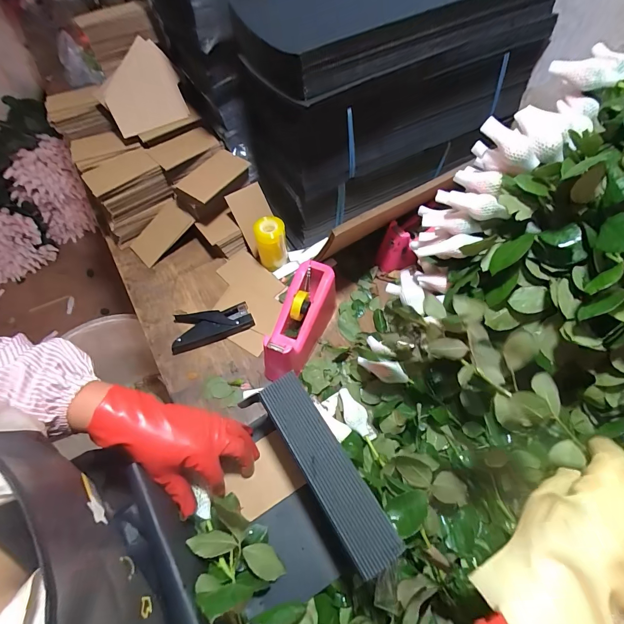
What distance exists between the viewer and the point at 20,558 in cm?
21.6

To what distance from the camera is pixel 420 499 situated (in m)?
0.411

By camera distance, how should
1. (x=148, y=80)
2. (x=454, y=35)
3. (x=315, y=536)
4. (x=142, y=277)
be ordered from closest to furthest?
(x=315, y=536) → (x=454, y=35) → (x=142, y=277) → (x=148, y=80)

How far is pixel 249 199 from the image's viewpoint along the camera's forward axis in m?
0.747

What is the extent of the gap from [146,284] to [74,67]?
3.723 ft

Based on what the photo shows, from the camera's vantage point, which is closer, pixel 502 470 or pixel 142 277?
pixel 502 470

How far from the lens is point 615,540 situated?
0.810 feet

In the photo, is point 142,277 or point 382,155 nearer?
point 382,155

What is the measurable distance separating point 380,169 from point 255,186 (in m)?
0.267

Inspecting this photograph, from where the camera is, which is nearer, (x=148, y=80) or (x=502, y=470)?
(x=502, y=470)

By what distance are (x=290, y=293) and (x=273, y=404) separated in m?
0.242

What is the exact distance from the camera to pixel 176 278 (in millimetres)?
723

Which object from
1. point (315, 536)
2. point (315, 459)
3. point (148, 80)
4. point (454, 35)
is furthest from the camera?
point (148, 80)

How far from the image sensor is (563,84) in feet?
1.518

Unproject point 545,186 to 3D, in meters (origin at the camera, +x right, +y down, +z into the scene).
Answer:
(0.299, -0.161, 0.429)

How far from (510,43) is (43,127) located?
2.114m

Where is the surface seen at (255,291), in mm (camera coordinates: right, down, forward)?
(-118, -44, 698)

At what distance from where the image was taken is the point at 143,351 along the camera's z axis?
1.308 meters

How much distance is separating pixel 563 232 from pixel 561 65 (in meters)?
0.246

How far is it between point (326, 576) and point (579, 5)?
97.0 centimetres

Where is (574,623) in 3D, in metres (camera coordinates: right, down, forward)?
(0.189, 0.224, 0.241)

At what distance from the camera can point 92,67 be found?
3.932 ft

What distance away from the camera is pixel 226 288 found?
708 mm
